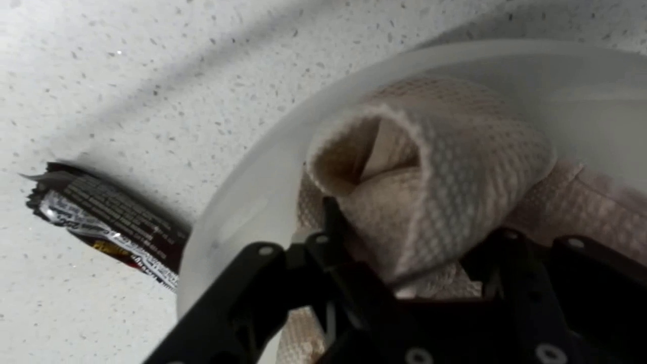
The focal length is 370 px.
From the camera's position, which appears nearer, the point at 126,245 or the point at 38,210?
the point at 38,210

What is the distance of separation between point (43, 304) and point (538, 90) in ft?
1.049

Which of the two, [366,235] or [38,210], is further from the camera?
[38,210]

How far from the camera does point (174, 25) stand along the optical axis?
16.0cm

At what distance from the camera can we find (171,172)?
0.644ft

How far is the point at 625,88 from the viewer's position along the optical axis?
0.565ft

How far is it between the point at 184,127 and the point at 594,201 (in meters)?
0.177

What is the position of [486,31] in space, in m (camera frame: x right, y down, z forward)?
(0.070, -0.066, 0.162)

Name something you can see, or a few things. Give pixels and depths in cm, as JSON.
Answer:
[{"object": "towel", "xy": [455, 167], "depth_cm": 10.6}]

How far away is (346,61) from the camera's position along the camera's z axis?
0.552 ft

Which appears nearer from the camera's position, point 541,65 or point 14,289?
point 541,65

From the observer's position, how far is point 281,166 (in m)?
0.179

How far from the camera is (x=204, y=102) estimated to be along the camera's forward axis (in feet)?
0.582

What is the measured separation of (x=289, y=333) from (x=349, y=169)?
8.8 cm

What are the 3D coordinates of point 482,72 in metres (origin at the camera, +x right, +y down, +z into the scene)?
(0.070, -0.050, 0.166)

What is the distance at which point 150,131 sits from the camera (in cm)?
18.5

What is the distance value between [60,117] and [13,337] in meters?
0.187

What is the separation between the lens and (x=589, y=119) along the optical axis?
180mm
